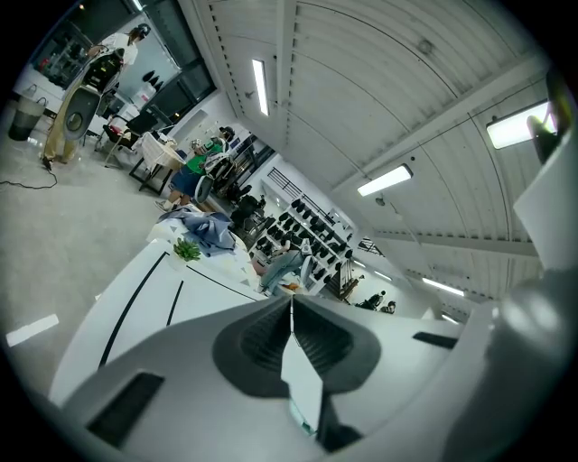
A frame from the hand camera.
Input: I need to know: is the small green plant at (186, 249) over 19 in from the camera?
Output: No.
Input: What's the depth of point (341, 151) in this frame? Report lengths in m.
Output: Around 2.282 m.
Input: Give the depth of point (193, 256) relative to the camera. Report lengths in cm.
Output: Its depth is about 30.1 cm.
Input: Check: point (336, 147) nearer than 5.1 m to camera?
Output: Yes.
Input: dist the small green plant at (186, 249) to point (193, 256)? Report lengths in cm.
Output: About 2.6 cm apart.
